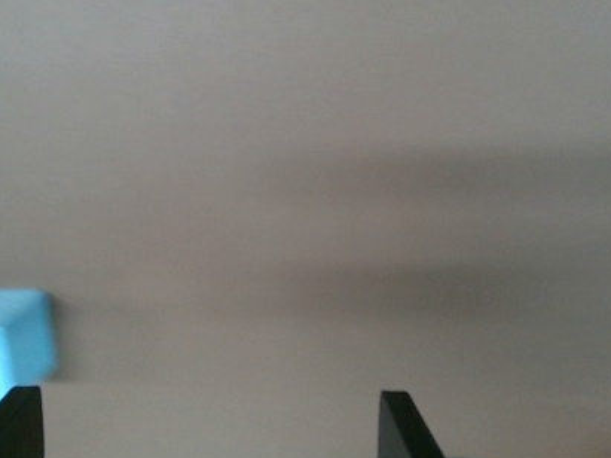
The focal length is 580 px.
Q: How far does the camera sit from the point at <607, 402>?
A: 418 mm
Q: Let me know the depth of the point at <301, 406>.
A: 423 mm
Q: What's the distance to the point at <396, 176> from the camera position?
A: 376 mm
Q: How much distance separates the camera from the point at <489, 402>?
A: 419 mm
